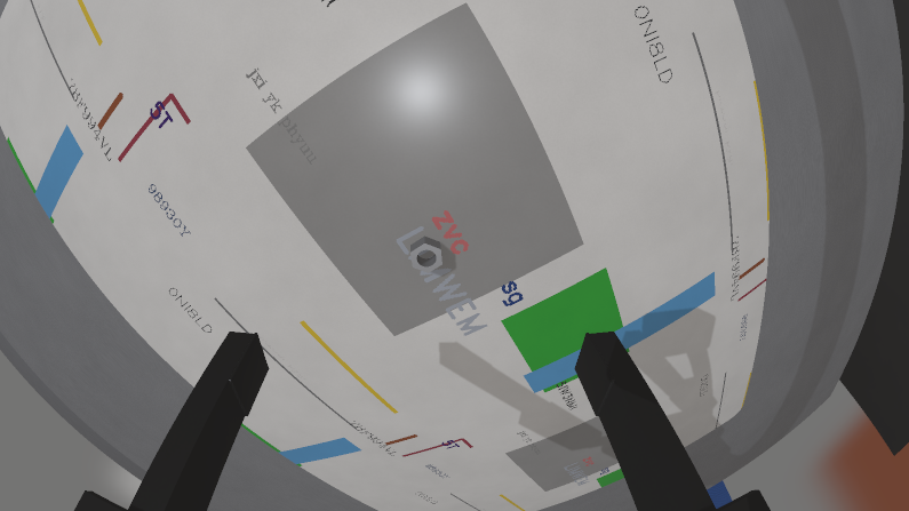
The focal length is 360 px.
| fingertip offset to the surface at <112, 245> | left: 18 centimeters, up: 0 centimeters and forward: 7 centimeters |
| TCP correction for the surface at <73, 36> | left: 18 centimeters and up: 12 centimeters |
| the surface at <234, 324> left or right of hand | left |
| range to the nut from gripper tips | 6 centimeters |
